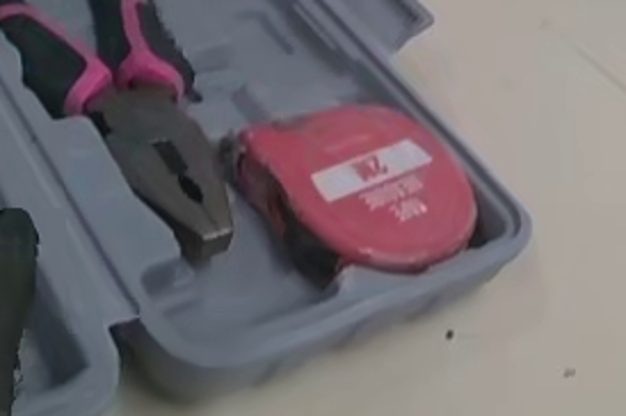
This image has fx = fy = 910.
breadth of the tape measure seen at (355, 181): 5.9 cm
